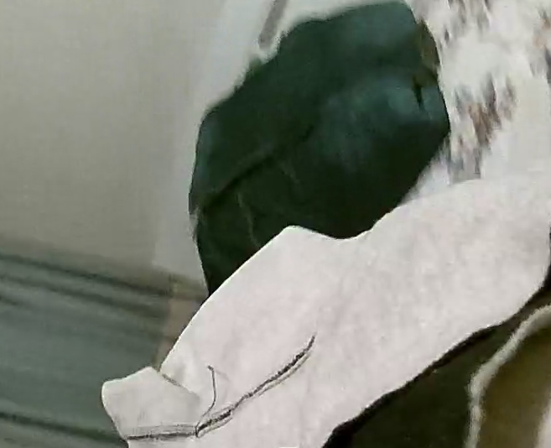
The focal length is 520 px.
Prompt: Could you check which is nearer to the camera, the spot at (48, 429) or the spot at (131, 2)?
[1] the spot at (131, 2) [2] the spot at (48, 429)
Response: 1

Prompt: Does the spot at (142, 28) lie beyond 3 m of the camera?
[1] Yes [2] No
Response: 2

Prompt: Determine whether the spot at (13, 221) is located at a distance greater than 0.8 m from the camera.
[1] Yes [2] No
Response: 1

